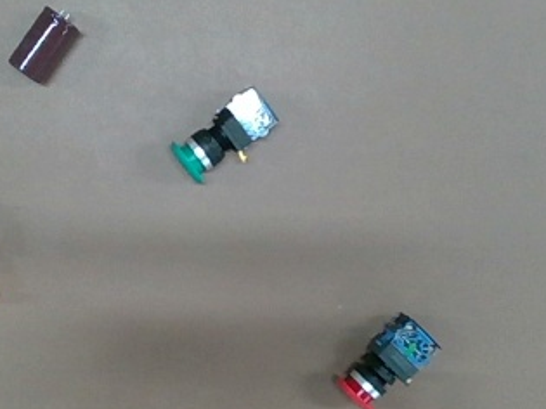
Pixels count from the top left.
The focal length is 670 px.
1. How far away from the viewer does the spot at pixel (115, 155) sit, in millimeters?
Close to 518 mm.
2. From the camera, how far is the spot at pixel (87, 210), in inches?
Estimated at 20.5 in.
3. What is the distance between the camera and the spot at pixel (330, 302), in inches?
Depth: 21.8 in.
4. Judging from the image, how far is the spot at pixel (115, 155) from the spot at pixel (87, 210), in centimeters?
About 4.9 cm apart.
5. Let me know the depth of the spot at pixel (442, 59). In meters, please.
Estimated at 0.542 m.
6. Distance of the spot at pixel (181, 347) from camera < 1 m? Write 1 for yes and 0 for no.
1
